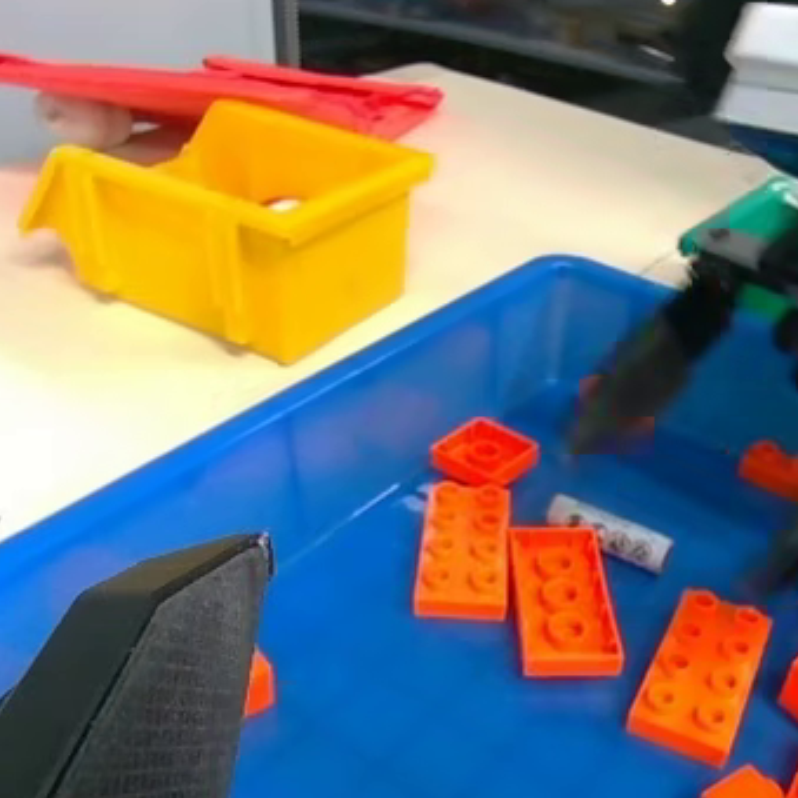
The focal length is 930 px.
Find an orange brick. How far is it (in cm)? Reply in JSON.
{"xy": [700, 681], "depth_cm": 28.2}
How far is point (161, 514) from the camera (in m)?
0.262
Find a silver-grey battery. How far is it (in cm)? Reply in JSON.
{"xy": [627, 540], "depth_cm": 32.6}
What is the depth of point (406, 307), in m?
0.499
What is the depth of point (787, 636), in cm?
31.0
